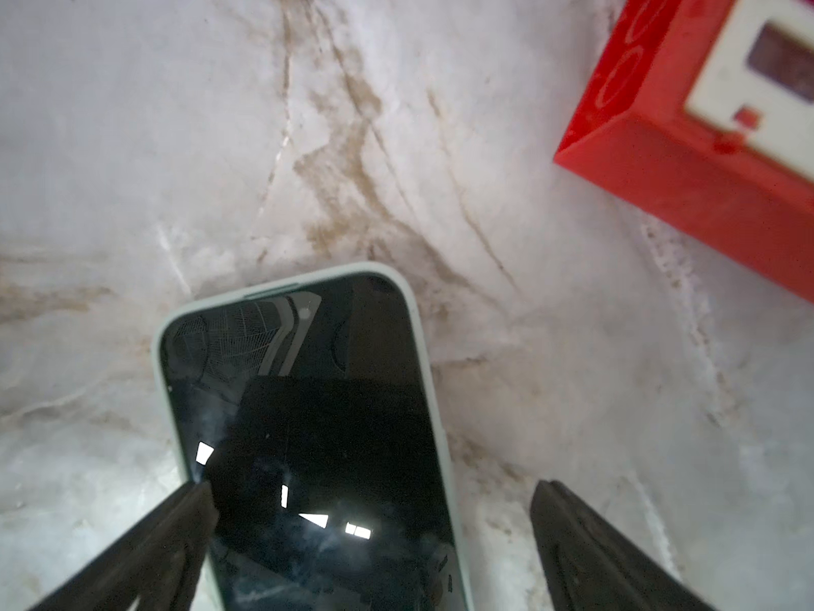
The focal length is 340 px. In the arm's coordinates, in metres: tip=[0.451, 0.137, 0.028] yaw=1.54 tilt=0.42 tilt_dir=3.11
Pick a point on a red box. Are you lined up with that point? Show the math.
Red box: at (718, 174)
Where the gripper would land: (377, 492)
Gap right in the picture ≈ 0.074 m
Gap up in the picture ≈ 0.077 m
Picture right, in the arm's axes = (cos(yaw), sin(yaw)) = (cos(1.54), sin(1.54)) = (0.031, 1.000)
Picture up, in the arm's axes = (-sin(yaw), cos(yaw)) = (-1.000, 0.031)
Move = gap right * picture right + gap up * picture up = 0.074 * (0.031, 1.000) + 0.077 * (-1.000, 0.031) = (-0.075, 0.076) m
Target = tip + move = (0.451, 0.137) + (-0.075, 0.076) = (0.376, 0.213) m
Length of the move = sqrt((-0.075)^2 + 0.076^2) = 0.107 m
Lined up (within 0.02 m)? 0.107 >= 0.02, so no
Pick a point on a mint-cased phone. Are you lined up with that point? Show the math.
Mint-cased phone: at (316, 449)
Where the gripper would land: (377, 492)
Gap right in the picture ≈ -0.017 m
Gap up in the picture ≈ 0.011 m
Picture right, in the arm's axes = (cos(yaw), sin(yaw)) = (cos(1.54), sin(1.54)) = (0.031, 1.000)
Picture up, in the arm's axes = (-sin(yaw), cos(yaw)) = (-1.000, 0.031)
Move = gap right * picture right + gap up * picture up = -0.017 * (0.031, 1.000) + 0.011 * (-1.000, 0.031) = (-0.012, -0.017) m
Target = tip + move = (0.451, 0.137) + (-0.012, -0.017) = (0.439, 0.120) m
Length of the move = sqrt((-0.012)^2 + (-0.017)^2) = 0.021 m
Lined up (within 0.02 m)? 0.021 >= 0.02, so no
